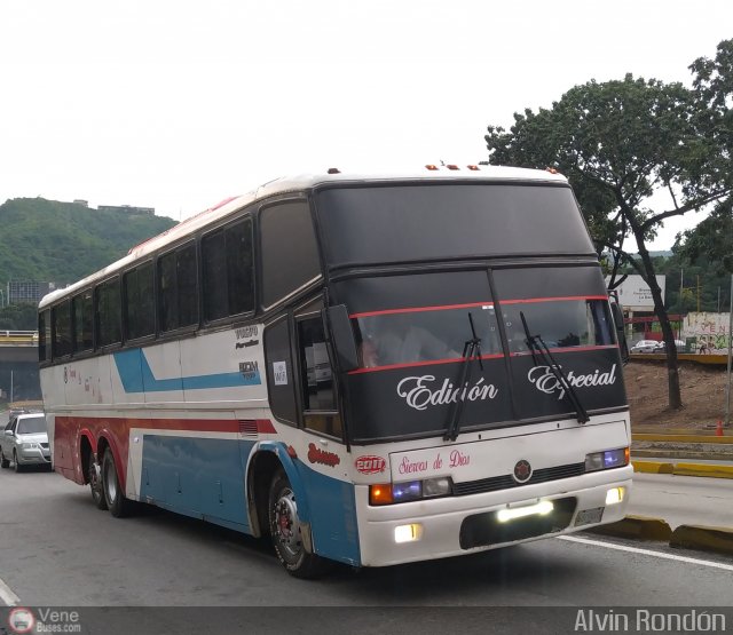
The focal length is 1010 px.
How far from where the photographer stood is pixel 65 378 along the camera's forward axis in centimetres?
1673

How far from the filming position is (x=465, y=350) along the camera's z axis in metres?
7.50

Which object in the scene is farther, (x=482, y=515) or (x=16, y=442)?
(x=16, y=442)

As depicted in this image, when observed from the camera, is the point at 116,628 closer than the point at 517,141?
Yes

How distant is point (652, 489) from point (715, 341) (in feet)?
177

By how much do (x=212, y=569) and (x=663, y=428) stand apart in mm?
24543

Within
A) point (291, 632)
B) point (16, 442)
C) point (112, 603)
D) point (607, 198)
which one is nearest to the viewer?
point (291, 632)

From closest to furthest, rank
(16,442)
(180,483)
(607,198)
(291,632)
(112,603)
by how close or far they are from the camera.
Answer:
(291,632), (112,603), (180,483), (16,442), (607,198)

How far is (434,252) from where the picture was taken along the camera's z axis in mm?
7746

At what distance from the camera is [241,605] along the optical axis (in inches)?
309

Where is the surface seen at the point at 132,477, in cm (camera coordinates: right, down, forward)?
(-311, 213, 1336)

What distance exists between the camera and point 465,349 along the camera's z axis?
24.6ft

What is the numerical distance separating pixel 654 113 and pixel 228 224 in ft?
87.3

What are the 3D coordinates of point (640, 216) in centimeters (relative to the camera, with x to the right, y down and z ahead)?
(973, -358, 3572)

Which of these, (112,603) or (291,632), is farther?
(112,603)

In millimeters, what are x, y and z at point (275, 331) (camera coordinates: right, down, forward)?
(-767, 116, 8477)

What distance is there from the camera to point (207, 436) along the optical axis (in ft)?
33.9

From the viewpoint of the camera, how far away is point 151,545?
11.5 metres

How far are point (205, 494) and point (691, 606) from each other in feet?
17.6

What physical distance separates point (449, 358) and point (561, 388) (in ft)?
3.29

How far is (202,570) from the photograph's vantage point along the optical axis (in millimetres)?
9586

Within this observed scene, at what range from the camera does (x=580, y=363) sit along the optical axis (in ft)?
26.0

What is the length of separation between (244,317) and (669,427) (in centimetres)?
2616
